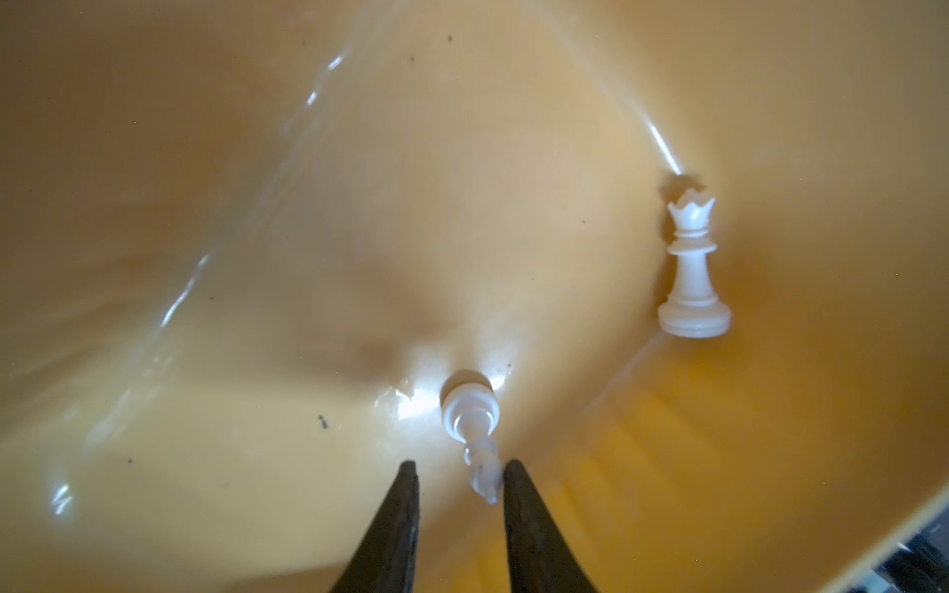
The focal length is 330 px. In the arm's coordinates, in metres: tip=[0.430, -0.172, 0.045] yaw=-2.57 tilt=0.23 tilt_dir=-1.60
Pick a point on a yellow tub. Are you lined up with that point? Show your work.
Yellow tub: at (324, 202)
Going straight down, the gripper lands at: (456, 462)
Error right in the image ≈ -0.035 m
Error up in the image ≈ 0.071 m
Image right, in the arm's axes = (cos(yaw), sin(yaw)) = (cos(-2.57), sin(-2.57)) = (-0.841, -0.541)
Image up, in the arm's axes = (-sin(yaw), cos(yaw)) = (0.541, -0.841)
Move = error right · image right + error up · image up = -0.035 · (-0.841, -0.541) + 0.071 · (0.541, -0.841) = (0.068, -0.041) m
Target = tip + move = (0.430, -0.172) + (0.068, -0.041) = (0.498, -0.213) m
Distance to move = √(0.068² + (-0.041)²) = 0.079 m
Lined up (within 0.02 m)? 0.079 ≥ 0.02, so no
